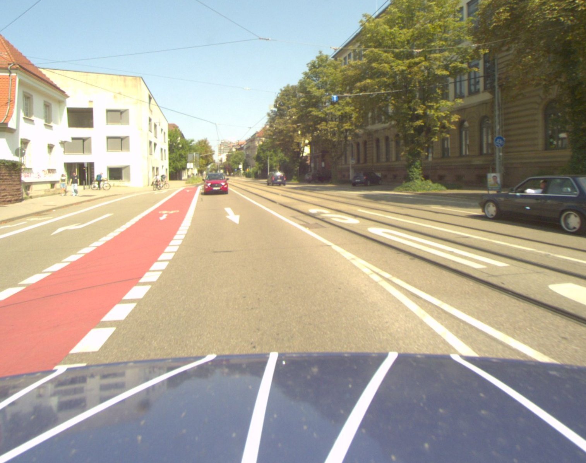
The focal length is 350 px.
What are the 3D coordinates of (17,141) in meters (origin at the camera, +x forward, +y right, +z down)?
(20.28, -17.02, -5.49)

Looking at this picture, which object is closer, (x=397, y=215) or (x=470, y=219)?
(x=470, y=219)

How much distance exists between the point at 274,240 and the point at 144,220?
6.44 m

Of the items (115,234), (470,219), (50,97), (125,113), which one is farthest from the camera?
(125,113)

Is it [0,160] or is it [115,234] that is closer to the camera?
[115,234]

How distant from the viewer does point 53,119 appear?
25155mm

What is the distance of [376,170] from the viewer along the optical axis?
141 ft

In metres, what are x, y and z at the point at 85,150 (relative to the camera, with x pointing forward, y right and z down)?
(40.41, -25.19, -9.74)

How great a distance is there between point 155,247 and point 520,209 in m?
9.43

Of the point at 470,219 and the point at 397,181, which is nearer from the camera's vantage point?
the point at 470,219

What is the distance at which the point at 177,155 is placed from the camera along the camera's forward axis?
7209 cm

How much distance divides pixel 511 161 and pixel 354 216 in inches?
681

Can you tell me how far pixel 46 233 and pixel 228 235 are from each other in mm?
6087

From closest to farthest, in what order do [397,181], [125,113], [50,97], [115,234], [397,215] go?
[115,234] < [397,215] < [50,97] < [397,181] < [125,113]

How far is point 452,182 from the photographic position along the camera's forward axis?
3000 centimetres

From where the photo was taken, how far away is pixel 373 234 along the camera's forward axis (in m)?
9.22

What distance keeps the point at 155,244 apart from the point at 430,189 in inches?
810

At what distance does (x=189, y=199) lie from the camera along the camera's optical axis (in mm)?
22362

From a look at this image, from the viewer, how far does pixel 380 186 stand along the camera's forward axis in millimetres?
34100

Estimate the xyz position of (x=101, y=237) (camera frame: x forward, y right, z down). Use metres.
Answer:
(9.75, -5.38, 0.16)

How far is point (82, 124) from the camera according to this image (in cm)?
3974

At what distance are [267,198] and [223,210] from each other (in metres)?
6.29

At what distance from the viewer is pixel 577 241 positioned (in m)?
8.25
